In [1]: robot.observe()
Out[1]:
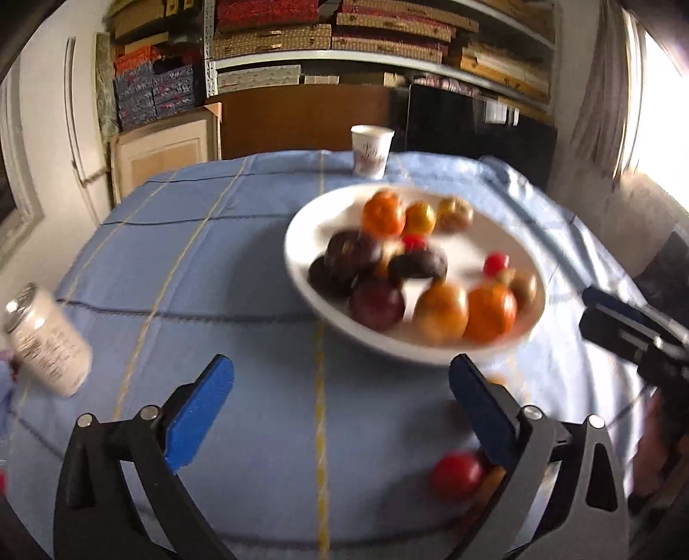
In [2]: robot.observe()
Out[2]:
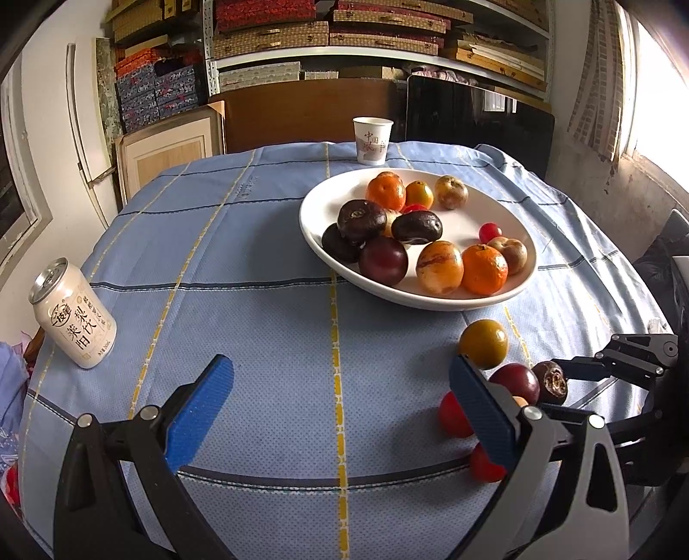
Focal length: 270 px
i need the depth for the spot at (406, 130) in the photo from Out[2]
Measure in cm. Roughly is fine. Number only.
108
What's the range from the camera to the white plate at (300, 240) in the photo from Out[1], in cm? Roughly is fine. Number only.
24
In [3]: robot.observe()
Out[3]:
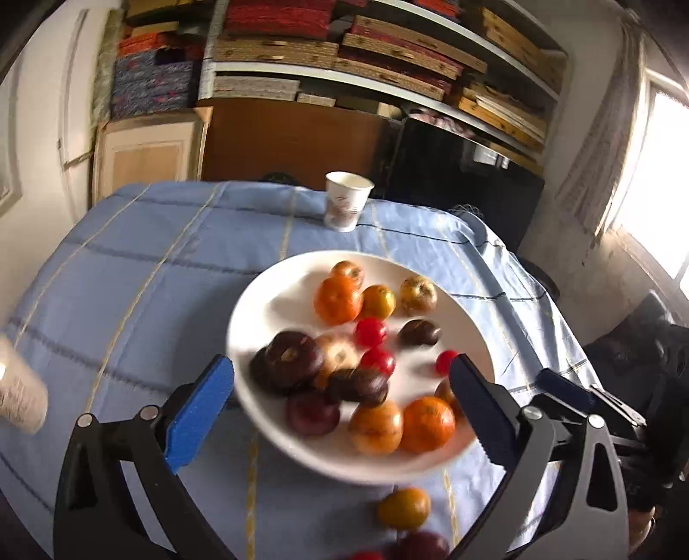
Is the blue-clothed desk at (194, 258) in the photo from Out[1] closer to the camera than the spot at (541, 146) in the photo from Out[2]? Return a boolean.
true
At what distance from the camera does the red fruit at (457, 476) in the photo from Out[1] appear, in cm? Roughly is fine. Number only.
10
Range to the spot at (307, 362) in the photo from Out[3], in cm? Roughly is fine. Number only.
17
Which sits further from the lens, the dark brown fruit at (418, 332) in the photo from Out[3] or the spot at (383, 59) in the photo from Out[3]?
spot at (383, 59) in the photo from Out[3]
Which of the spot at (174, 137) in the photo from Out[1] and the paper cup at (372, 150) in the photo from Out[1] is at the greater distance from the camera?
spot at (174, 137) in the photo from Out[1]
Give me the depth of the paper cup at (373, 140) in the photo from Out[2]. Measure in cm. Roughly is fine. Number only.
42
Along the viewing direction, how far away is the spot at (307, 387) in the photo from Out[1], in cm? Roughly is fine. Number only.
17
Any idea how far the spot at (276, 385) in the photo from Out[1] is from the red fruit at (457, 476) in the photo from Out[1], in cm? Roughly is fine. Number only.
13
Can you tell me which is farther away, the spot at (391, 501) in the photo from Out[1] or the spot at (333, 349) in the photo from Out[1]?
spot at (333, 349) in the photo from Out[1]
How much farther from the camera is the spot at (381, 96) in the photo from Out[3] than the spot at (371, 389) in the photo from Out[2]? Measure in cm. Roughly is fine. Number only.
88
